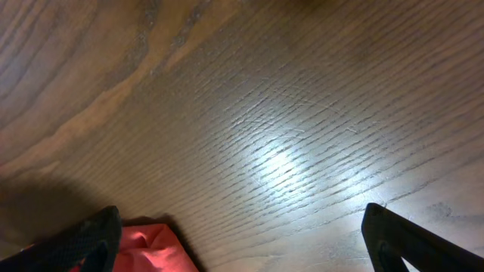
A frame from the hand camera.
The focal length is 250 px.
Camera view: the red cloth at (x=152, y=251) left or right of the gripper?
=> Easy: left.
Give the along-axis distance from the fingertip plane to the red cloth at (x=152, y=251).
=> Around 0.082 meters forward.
